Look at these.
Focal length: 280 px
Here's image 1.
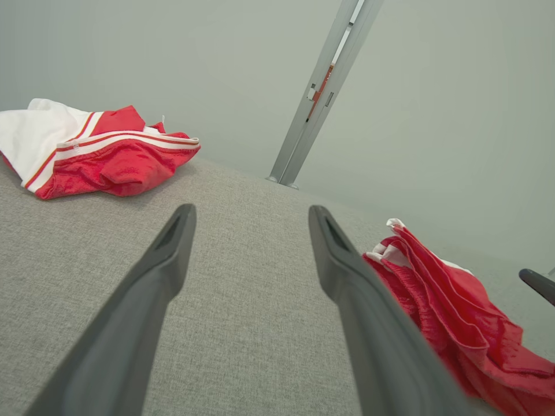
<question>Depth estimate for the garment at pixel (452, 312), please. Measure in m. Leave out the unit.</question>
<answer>0.244</answer>
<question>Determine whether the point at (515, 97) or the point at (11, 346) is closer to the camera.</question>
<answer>point at (11, 346)</answer>
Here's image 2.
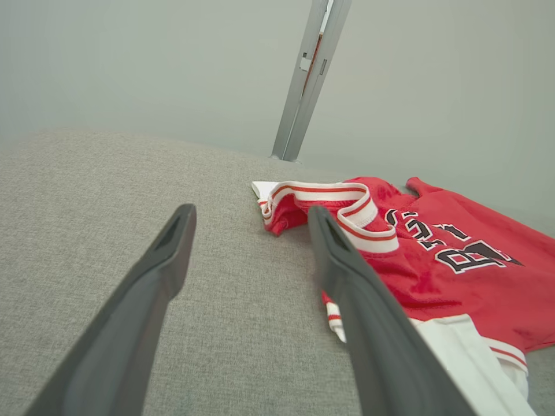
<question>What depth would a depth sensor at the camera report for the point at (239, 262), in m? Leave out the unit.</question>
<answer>0.242</answer>
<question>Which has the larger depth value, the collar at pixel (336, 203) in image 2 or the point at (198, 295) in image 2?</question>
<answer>collar at pixel (336, 203) in image 2</answer>
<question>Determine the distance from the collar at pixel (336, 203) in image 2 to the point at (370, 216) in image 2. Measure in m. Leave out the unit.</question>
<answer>0.029</answer>
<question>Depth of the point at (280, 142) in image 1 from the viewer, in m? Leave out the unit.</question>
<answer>0.745</answer>
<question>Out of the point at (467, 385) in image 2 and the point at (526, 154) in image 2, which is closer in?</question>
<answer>point at (467, 385) in image 2</answer>
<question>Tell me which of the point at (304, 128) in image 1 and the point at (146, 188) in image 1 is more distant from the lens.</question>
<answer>point at (304, 128) in image 1</answer>
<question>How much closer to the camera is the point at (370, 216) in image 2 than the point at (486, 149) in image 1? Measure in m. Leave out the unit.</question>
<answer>0.533</answer>
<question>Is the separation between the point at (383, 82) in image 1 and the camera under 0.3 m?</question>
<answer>no</answer>
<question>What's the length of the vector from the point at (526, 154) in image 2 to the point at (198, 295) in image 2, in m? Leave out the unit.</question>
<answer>0.985</answer>
